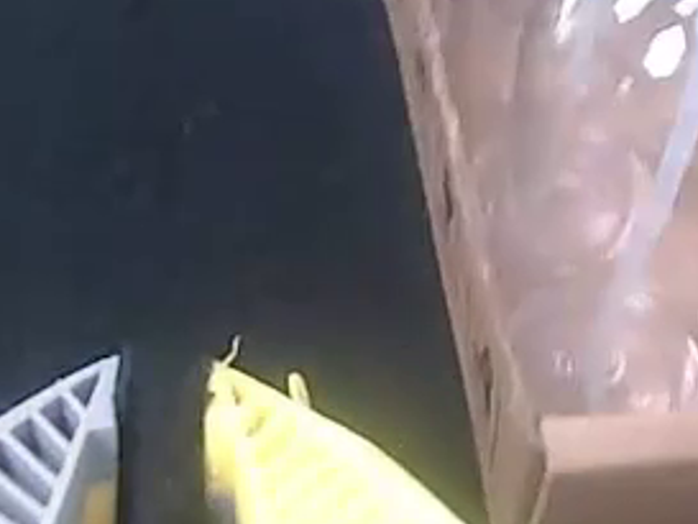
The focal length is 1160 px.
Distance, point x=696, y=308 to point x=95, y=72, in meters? 0.144 m
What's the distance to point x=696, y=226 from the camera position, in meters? 0.237 m
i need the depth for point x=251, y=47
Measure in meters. 0.276 m
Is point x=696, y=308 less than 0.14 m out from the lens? no
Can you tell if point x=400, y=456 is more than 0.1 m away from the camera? yes
